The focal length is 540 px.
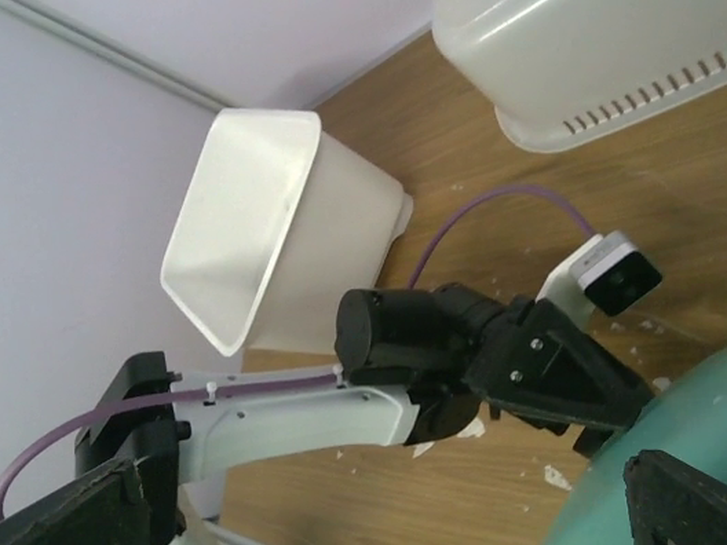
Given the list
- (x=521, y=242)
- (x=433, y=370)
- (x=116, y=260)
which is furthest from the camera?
(x=116, y=260)

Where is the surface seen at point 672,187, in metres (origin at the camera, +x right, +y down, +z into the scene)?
(0.250, -0.069, 0.426)

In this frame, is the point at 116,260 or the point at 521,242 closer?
the point at 521,242

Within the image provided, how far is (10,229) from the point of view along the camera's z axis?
30.60 inches

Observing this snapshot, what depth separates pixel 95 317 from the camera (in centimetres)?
82.8

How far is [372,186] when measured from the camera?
0.618 metres

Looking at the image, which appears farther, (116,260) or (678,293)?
(116,260)

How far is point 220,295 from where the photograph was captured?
30.96 inches

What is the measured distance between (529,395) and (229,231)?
66.1 centimetres

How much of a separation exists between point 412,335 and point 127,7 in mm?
732

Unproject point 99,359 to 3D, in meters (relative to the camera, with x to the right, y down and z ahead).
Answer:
(-0.399, 0.133, 0.821)

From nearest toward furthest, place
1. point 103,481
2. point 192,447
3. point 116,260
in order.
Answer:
point 103,481 → point 192,447 → point 116,260

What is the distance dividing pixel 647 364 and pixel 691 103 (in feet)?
0.711

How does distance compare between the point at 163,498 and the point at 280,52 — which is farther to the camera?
the point at 280,52

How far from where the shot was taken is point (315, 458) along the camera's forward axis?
690mm

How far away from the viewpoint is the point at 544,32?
421 mm

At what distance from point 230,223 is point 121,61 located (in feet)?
1.089

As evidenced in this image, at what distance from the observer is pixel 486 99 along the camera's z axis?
62.3 cm

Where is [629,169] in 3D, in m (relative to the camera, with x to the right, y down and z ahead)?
(0.231, -0.089, 0.459)

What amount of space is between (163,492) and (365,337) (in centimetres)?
16.4

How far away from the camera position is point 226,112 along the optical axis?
783 millimetres

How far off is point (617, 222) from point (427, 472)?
0.998 ft

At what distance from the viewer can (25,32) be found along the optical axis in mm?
838
